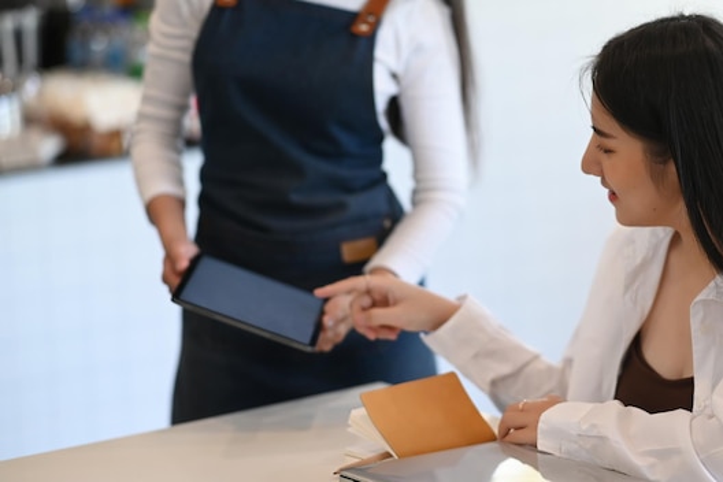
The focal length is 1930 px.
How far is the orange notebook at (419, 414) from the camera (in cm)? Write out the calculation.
Edge pixels: (372, 430), (475, 406)
Physical size ≈ 13.9 cm
Apparent size = √((475 - 372)² + (430 - 406)²) = 106 px
Depth = focal length × physical size / apparent size = 1930 × 13.9 / 106 = 253.1 cm
